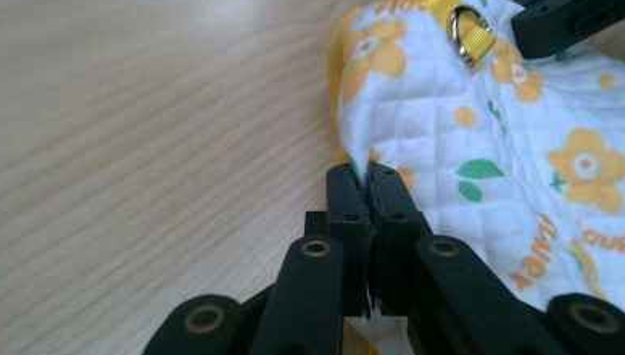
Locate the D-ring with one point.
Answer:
[466,33]

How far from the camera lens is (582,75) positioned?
5.69 inches

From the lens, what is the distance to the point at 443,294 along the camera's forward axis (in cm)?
5.7

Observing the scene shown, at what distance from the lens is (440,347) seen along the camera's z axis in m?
0.06

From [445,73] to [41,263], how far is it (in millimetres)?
146

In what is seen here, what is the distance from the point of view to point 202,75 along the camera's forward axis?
0.17 metres

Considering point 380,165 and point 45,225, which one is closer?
point 380,165

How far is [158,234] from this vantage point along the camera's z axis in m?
0.13

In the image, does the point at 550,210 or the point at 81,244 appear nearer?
the point at 550,210

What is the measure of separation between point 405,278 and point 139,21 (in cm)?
18.2

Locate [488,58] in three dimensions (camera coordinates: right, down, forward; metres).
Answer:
(0.066, -0.045, 0.128)

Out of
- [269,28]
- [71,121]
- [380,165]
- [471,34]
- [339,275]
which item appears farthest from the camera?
[269,28]

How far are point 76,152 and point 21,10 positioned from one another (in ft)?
0.31

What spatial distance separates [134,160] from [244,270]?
64 millimetres

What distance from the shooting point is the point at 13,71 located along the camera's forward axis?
15.7cm

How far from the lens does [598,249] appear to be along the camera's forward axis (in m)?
0.11

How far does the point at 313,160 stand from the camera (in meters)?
0.15

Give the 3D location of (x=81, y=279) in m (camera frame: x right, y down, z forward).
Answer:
(-0.077, 0.034, 0.119)
